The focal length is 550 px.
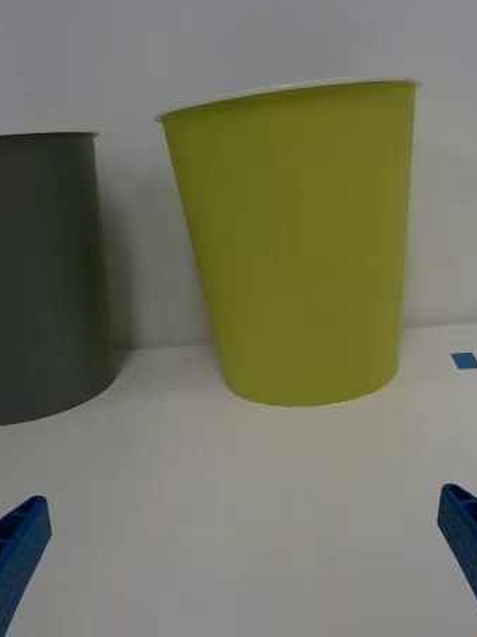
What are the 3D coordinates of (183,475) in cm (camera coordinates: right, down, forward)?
(-3.6, 10.3, 35.7)

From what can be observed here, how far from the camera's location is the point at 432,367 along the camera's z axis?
478 millimetres

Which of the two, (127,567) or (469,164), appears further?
(469,164)

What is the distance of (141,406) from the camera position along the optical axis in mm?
473

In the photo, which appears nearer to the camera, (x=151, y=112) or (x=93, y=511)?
(x=93, y=511)

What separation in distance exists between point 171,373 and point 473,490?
1.025 feet

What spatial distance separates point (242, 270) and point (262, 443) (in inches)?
4.99

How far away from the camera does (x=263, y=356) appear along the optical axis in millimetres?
432

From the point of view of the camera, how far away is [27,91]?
1.810 feet

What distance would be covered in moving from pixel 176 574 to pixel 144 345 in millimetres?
382

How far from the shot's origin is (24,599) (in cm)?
26.3

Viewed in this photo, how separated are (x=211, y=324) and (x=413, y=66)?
303 mm

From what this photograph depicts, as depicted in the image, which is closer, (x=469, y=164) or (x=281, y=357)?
(x=281, y=357)

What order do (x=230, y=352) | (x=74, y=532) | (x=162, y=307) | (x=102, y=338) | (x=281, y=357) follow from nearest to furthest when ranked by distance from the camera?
(x=74, y=532) < (x=281, y=357) < (x=230, y=352) < (x=102, y=338) < (x=162, y=307)

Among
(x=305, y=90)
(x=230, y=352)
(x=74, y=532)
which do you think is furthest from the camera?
(x=230, y=352)

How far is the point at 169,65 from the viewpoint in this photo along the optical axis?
0.532 m

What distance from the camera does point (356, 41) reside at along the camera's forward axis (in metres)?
0.511

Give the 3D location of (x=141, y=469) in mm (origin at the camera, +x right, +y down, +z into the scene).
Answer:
(-66, 104, 371)

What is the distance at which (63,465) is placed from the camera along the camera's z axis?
389 millimetres

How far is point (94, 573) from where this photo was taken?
276 mm

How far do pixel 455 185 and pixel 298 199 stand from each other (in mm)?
244

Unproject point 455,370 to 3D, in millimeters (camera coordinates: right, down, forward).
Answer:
(186, 45, 465)

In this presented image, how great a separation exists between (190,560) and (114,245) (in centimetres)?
39.2
